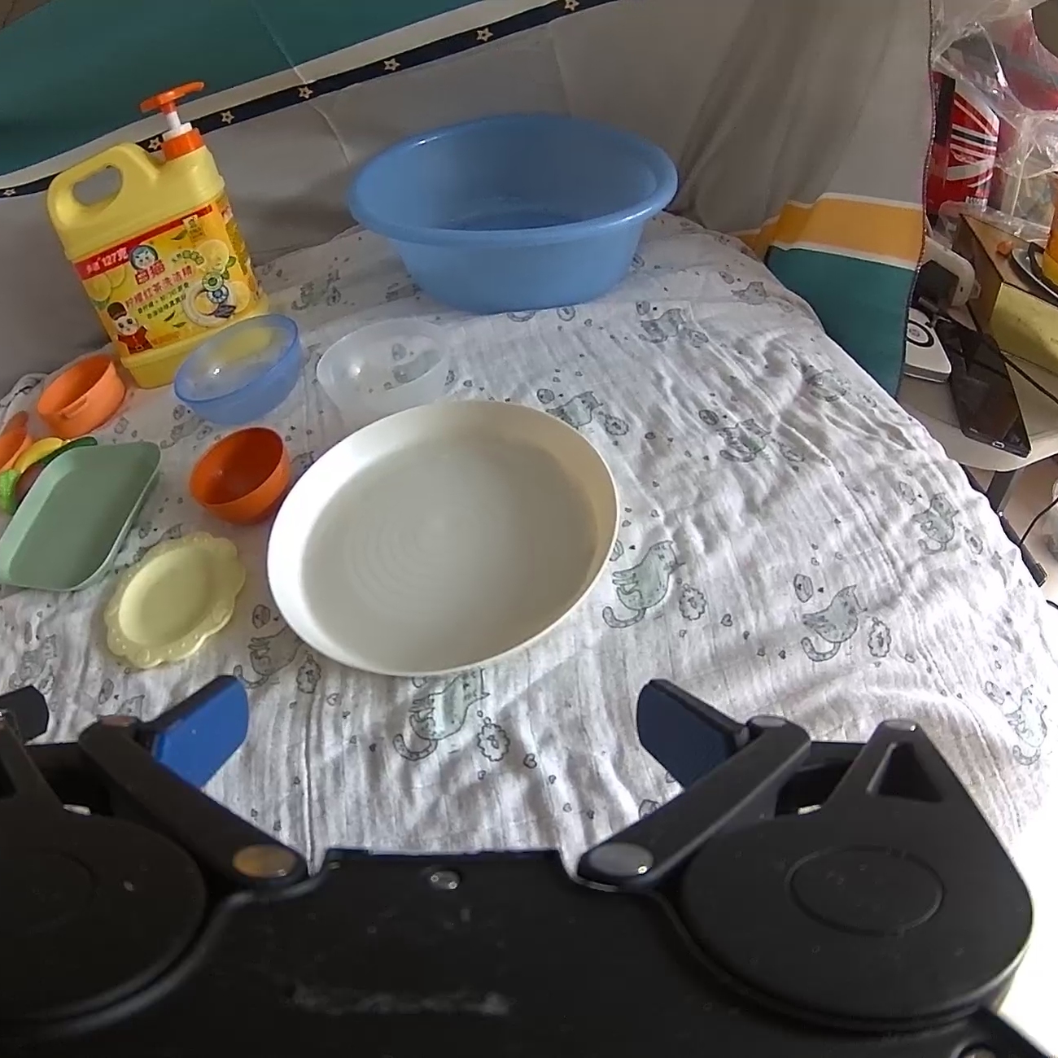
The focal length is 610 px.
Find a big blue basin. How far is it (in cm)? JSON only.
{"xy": [512, 208], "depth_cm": 55.8}
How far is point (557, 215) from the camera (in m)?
0.547
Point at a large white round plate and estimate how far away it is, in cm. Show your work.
Pixel: (443, 534)
Edge pixels: (274, 601), (612, 474)
Apparent size = sqrt((612 - 274)^2 + (601 - 474)^2) = 361 px
Real size: about 19.0 cm
Depth = focal length * real size / apparent size = 610 * 19.0 / 361 = 32.1 cm
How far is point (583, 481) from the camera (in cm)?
32.8
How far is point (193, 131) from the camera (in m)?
0.371
